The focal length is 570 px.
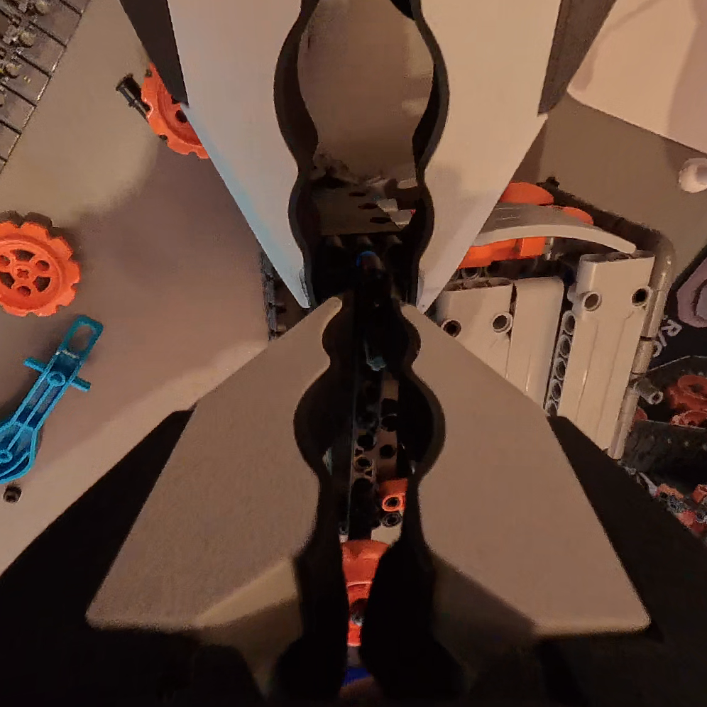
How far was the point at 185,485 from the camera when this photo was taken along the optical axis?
0.08 metres

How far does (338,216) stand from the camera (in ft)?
0.56

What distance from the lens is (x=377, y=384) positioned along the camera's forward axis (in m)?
0.16

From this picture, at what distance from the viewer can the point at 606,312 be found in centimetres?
16.9

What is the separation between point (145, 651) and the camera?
0.06 metres

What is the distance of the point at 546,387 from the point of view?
183 mm

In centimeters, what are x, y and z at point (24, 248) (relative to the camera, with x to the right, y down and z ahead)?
(-13.0, -4.2, 23.1)

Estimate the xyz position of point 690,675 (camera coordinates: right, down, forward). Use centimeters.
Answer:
(3.5, 3.3, 5.8)

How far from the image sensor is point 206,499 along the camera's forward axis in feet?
0.26

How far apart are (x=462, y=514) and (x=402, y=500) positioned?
0.10 m

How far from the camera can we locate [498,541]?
0.07 m

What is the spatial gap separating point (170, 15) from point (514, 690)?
117 millimetres

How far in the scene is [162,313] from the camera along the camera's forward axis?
26.5 centimetres

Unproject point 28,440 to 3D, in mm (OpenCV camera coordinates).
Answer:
(-152, 41, 274)
